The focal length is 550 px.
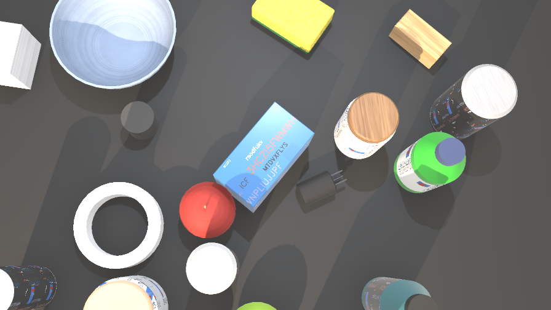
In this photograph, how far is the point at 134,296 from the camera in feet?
1.95

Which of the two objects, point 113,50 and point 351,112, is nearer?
point 351,112

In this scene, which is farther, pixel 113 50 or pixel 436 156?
pixel 113 50

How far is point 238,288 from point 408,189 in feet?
0.83

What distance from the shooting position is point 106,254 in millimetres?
678

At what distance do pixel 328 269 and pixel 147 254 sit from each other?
22.9cm

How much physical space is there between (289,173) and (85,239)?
26.9 cm

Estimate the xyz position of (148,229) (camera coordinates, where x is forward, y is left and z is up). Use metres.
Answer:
(0.686, 0.157, -0.093)

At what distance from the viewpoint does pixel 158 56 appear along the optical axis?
73.5cm

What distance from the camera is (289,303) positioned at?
2.298ft

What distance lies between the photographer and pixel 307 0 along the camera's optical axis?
0.74 meters

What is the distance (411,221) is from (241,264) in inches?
9.00

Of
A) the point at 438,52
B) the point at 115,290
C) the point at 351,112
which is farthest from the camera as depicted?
the point at 438,52

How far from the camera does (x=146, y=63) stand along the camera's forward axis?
74.4 cm

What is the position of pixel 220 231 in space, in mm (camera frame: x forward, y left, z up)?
(669, 67, -93)

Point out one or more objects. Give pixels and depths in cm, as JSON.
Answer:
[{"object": "bottle", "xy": [430, 162], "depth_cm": 63.0}, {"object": "sponge", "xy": [294, 20], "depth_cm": 73.4}, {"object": "bowl", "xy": [112, 39], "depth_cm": 75.1}, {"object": "can", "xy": [212, 268], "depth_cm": 57.3}]

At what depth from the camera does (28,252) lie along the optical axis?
0.70 metres

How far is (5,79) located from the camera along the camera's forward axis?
0.70 meters
